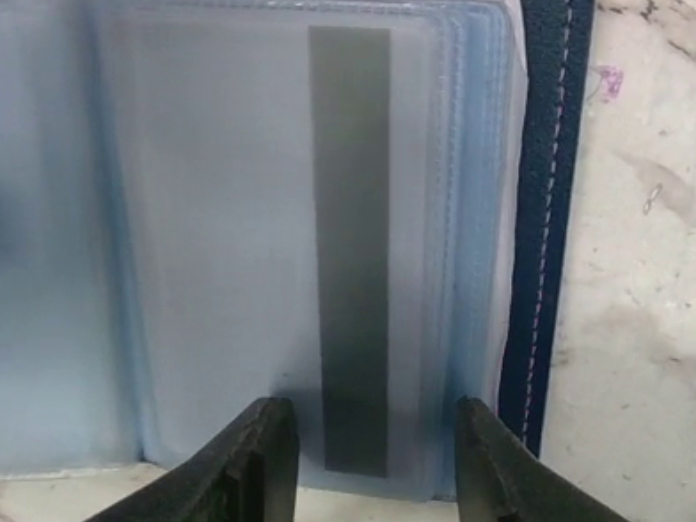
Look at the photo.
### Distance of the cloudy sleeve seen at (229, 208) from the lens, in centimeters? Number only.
14.3

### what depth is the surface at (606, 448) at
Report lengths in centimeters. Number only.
14.9

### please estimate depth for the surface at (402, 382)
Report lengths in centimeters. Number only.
14.9

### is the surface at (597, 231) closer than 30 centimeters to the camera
Yes

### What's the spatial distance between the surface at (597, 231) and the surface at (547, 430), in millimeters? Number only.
42

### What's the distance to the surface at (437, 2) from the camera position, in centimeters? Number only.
12.6

